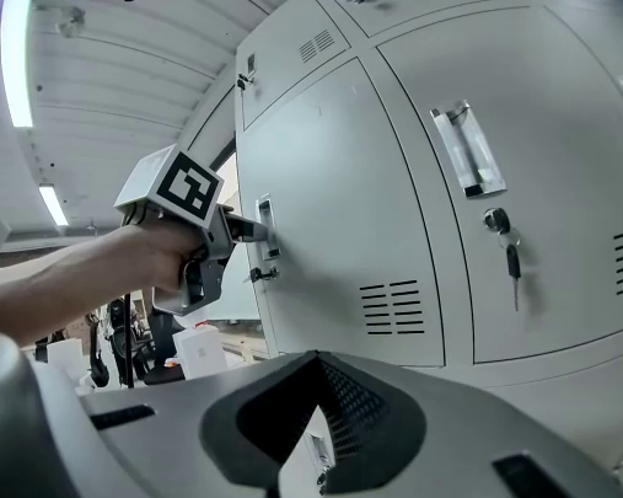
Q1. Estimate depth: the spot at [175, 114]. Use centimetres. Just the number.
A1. 150.4

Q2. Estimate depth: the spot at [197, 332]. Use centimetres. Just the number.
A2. 110.7

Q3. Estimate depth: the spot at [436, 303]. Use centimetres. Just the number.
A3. 16.2

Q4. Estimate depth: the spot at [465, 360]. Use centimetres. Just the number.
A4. 13.9

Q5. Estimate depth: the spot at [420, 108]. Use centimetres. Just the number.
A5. 16.3

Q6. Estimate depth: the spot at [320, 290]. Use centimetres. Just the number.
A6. 25.0

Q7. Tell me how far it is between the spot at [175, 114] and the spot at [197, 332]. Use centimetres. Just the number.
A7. 216.0

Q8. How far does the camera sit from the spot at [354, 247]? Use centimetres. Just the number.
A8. 21.8

